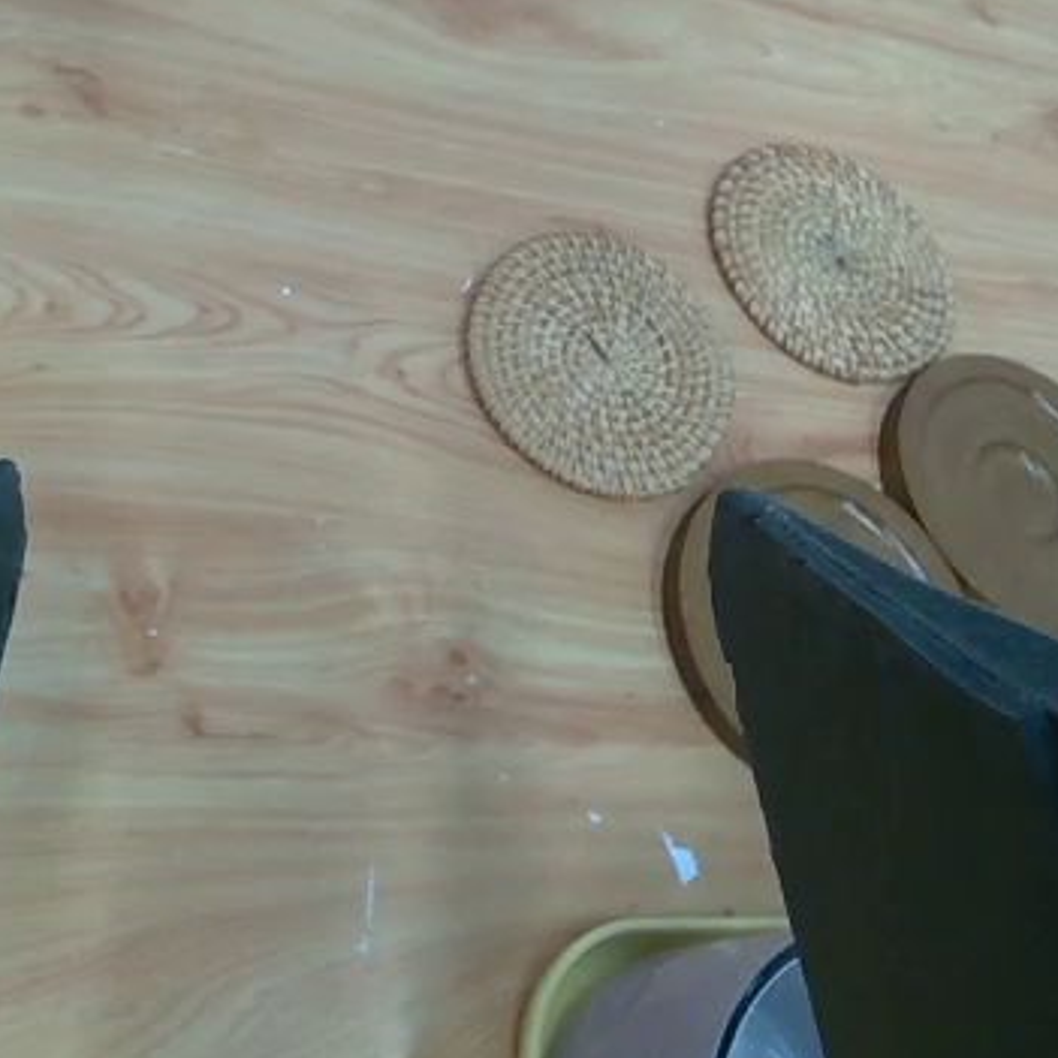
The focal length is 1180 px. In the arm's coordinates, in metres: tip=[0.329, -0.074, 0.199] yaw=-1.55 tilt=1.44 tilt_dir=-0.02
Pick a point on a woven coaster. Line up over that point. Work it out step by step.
Woven coaster: at (601, 372)
Where the gripper would land: (160, 797)
Error right in the picture ≈ 0.130 m
Error up in the picture ≈ 0.146 m
Picture right, in the arm's axes = (cos(yaw), sin(yaw)) = (cos(-1.55), sin(-1.55)) = (0.021, -1.000)
Picture up, in the arm's axes = (-sin(yaw), cos(yaw)) = (1.000, 0.021)
Move = error right × picture right + error up × picture up = 0.130 × (0.021, -1.000) + 0.146 × (1.000, 0.021) = (0.149, -0.127) m
Goal = tip + move = (0.329, -0.074) + (0.149, -0.127) = (0.478, -0.201) m
Length of the move = √(0.149² + (-0.127)²) = 0.196 m
Lined up before the move (within 0.02 m)? 0.196 ≥ 0.02, so no
